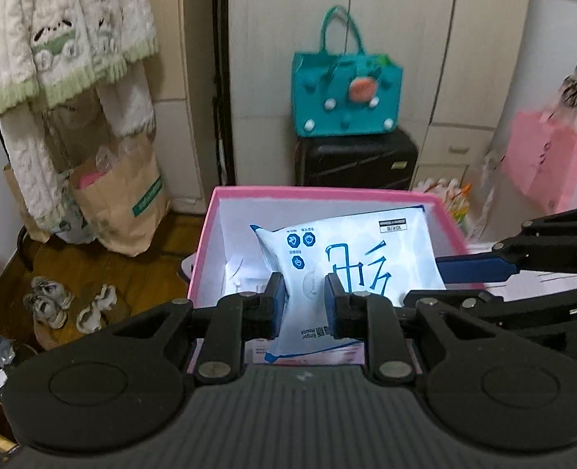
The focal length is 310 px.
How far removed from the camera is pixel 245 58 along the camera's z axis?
801mm

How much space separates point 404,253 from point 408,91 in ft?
3.061

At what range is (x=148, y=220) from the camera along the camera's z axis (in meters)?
0.970

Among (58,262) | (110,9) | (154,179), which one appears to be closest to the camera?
(110,9)

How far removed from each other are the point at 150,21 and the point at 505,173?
127.6 cm

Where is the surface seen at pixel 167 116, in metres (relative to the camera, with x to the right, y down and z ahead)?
(-0.449, -0.422, 1.019)

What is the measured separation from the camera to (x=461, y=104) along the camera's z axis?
0.940 meters

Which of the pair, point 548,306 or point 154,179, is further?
point 154,179

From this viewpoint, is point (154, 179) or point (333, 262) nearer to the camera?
point (333, 262)

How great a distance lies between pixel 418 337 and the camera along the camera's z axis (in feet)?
0.282

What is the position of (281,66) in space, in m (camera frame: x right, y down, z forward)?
(-0.024, -0.499, 0.829)

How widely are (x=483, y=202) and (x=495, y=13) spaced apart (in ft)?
2.463

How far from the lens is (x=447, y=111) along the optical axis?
962 millimetres

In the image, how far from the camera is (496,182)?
102.9cm

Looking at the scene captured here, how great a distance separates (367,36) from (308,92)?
30.6cm

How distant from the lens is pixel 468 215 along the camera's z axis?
1168 mm

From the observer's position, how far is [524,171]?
31.43 inches
